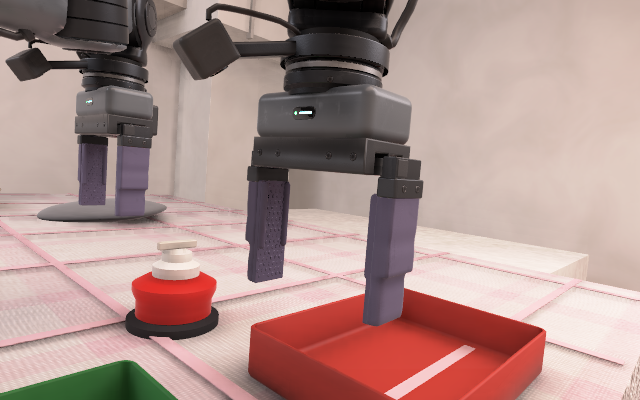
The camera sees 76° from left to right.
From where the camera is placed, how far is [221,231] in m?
1.23

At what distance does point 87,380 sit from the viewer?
0.29 meters

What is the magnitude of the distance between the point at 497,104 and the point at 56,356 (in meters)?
2.45

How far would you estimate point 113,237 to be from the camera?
39.95 inches

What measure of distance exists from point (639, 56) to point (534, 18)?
55.1 cm

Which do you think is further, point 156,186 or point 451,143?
point 156,186

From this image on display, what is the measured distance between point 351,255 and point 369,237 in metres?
0.80

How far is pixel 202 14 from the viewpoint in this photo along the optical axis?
224.3 centimetres

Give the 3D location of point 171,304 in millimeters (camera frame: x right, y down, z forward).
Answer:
(-169, 119, 470)

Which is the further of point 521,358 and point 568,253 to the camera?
point 568,253

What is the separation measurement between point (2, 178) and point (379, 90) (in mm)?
2576

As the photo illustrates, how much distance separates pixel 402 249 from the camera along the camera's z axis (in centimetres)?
23.5

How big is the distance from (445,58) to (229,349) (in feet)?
8.34

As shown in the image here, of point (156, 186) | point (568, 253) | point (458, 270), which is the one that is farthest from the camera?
point (156, 186)

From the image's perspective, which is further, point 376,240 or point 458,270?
point 458,270

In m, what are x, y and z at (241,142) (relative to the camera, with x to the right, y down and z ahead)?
(-0.524, -0.384, 2.754)

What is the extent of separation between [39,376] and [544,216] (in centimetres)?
234.3

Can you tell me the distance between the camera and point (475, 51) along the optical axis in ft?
8.08

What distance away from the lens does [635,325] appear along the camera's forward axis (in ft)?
2.13

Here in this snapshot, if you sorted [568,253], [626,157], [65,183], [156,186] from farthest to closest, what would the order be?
[156,186] > [65,183] > [626,157] > [568,253]

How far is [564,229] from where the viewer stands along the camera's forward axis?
84.41 inches

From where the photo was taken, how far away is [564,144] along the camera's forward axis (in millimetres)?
2144

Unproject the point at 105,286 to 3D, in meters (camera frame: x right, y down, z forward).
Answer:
(-0.331, 0.134, 0.638)
